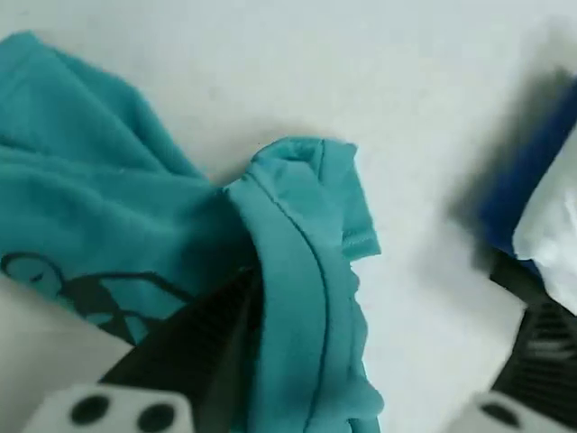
I want to know how far the spot at x=529, y=94 is from the camera.
Answer: About 236 mm
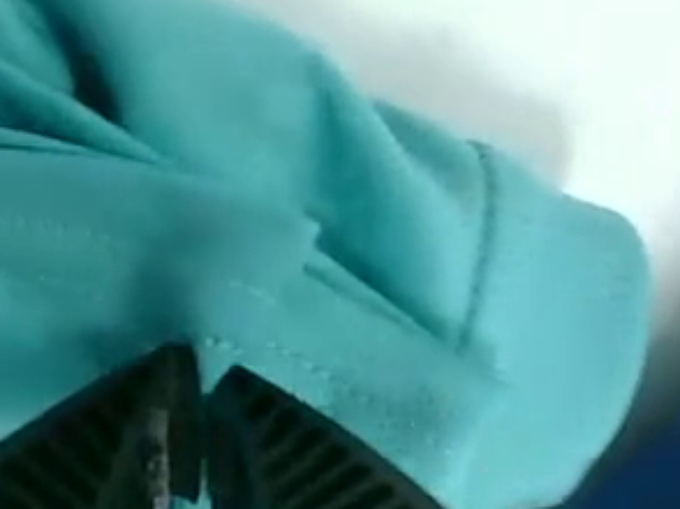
I want to know how far the spot at x=19, y=52 is from the camera.
Answer: About 126 mm
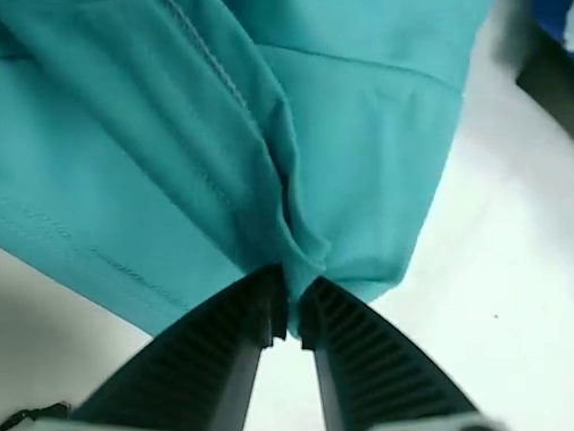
I want to know how far the spot at x=390, y=351 is from the camera.
Answer: About 101 mm
